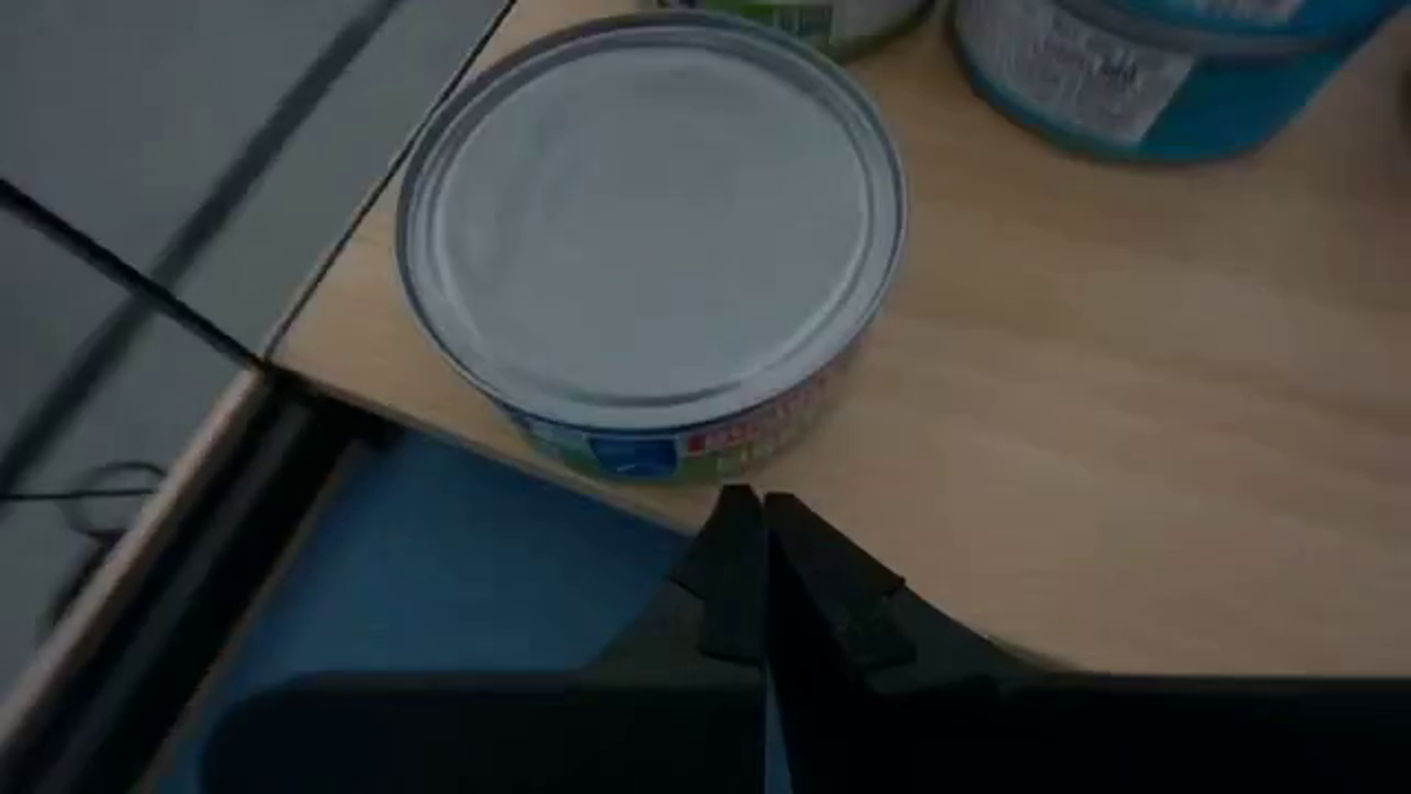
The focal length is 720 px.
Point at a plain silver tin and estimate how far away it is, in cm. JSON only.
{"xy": [653, 208], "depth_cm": 12.3}
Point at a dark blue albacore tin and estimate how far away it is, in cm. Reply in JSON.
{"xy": [1143, 89], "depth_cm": 14.2}
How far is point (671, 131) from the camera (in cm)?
12.9
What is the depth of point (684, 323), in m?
0.113
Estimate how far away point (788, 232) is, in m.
0.119
